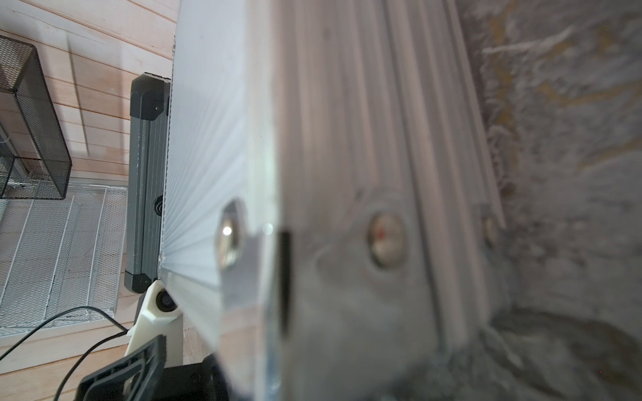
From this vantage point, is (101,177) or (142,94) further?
(101,177)

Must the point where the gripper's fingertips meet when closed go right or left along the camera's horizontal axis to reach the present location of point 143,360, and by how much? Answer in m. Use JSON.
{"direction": "left", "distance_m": 0.100}

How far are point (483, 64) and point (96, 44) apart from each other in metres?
0.642

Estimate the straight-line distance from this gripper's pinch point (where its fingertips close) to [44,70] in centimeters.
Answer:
70.5

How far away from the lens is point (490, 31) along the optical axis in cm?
6.3

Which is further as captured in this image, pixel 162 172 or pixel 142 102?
pixel 162 172

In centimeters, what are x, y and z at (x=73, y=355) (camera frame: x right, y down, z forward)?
(-57.8, 36.3, 55.1)

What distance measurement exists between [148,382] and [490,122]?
121mm

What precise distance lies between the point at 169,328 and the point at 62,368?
0.630 meters

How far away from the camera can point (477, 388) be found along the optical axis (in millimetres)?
60

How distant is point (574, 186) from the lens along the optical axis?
0.163 feet

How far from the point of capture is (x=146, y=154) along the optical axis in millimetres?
302

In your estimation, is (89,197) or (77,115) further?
(89,197)

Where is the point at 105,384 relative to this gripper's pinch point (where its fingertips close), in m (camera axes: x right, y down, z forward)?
(-0.122, 0.054, 0.039)

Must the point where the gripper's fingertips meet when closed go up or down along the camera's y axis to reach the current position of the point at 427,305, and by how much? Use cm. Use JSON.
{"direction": "up", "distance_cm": 2.7}

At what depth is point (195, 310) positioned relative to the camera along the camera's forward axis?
0.265ft

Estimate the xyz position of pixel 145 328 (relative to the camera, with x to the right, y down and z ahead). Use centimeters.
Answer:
(-13.9, 10.5, 19.2)

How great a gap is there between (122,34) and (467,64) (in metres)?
0.603

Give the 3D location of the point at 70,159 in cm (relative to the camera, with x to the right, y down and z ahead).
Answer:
(-63.9, -9.5, 60.0)

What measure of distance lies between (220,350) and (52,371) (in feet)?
2.679

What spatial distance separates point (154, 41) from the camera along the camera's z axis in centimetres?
45.3

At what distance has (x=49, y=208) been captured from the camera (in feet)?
1.902

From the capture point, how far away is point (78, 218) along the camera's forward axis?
1.974 ft

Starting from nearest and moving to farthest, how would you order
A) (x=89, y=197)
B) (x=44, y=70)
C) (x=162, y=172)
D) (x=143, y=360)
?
(x=143, y=360)
(x=162, y=172)
(x=44, y=70)
(x=89, y=197)

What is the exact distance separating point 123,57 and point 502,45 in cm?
63.9

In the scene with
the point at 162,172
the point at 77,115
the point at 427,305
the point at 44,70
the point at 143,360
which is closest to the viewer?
the point at 427,305

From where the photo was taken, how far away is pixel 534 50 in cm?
5.6
